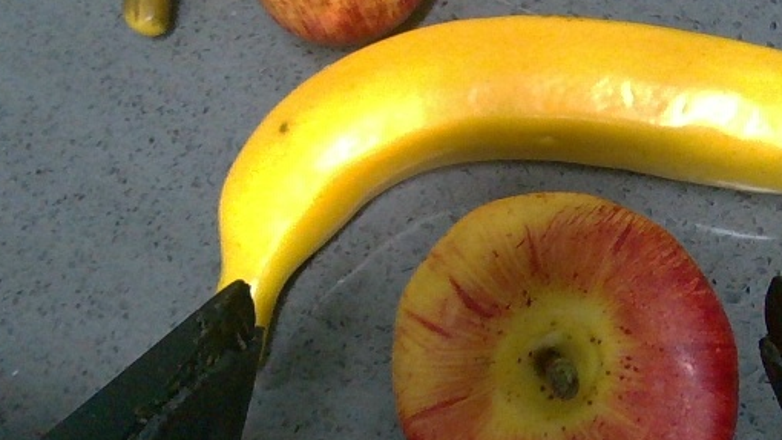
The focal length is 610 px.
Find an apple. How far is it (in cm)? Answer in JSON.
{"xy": [568, 376], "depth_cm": 10.5}
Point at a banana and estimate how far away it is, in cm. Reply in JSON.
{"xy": [669, 103], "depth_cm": 15.0}
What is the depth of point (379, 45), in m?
0.17
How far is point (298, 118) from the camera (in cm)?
16.7
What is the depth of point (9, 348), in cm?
19.5
